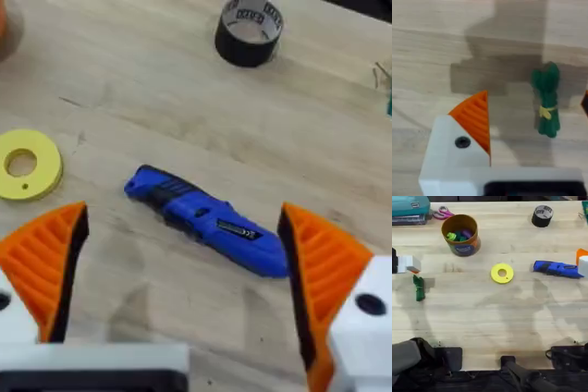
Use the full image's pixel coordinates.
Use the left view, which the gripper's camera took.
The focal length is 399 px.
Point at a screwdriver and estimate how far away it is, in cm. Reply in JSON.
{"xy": [207, 221], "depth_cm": 43.0}
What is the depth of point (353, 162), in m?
0.519
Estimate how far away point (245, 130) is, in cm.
51.9
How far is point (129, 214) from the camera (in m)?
0.465
